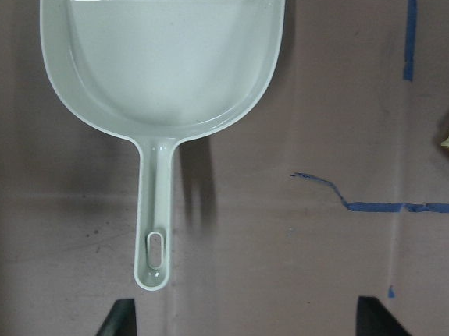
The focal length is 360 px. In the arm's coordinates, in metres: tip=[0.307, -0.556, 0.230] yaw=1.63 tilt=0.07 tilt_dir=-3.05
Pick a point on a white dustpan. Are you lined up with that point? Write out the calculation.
White dustpan: at (159, 68)
Where the gripper would land: (230, 219)
Error right in the picture: about -0.070 m
Error up in the picture: about 0.162 m
Picture right, in the arm's axes = (cos(yaw), sin(yaw)) = (cos(1.63), sin(1.63)) = (-0.059, 0.998)
Picture up, in the arm's axes = (-sin(yaw), cos(yaw)) = (-0.998, -0.059)
Move = error right * picture right + error up * picture up = -0.070 * (-0.059, 0.998) + 0.162 * (-0.998, -0.059) = (-0.158, -0.079) m
Goal = tip + move = (0.307, -0.556) + (-0.158, -0.079) = (0.149, -0.635) m
Length of the move = sqrt((-0.158)^2 + (-0.079)^2) = 0.177 m
Lined up (within 0.02 m)? 0.177 >= 0.02, so no
